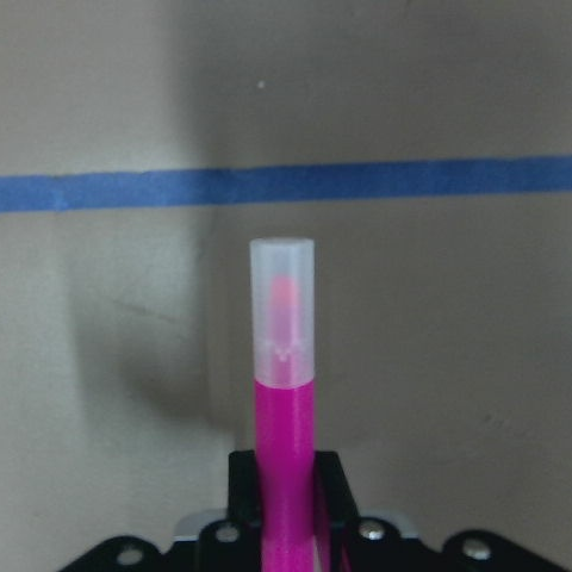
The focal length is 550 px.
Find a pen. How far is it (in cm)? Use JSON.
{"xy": [280, 261], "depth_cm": 13.7}
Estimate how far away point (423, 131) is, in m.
0.15
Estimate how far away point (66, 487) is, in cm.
17.6
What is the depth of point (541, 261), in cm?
16.2
